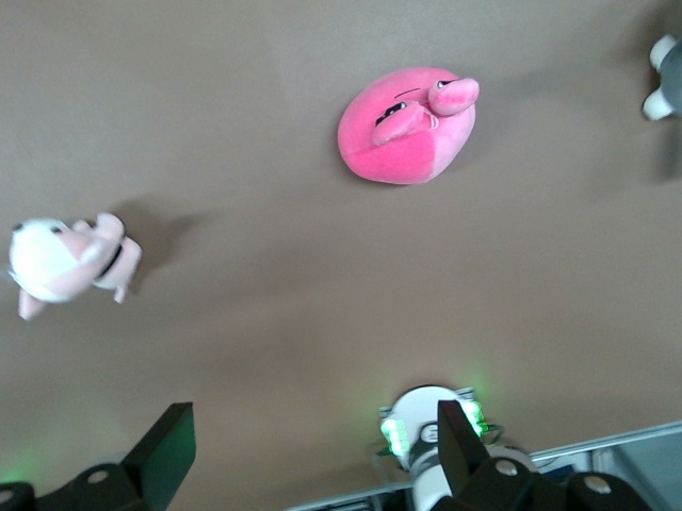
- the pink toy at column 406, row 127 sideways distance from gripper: right 8.3 cm
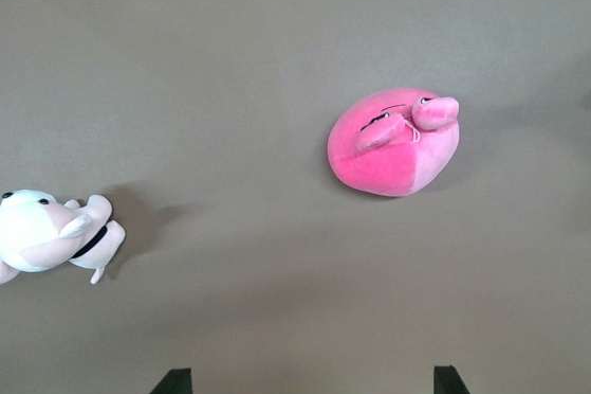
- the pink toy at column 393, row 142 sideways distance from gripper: right 8.0 cm
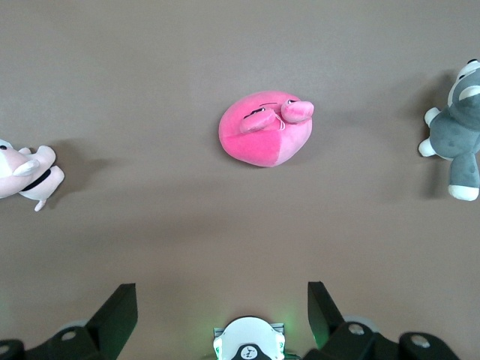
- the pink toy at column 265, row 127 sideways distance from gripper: right 5.6 cm
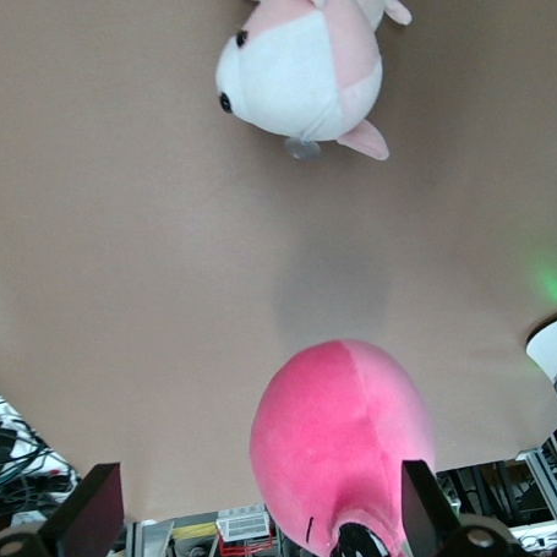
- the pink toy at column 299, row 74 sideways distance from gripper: right 1.6 cm
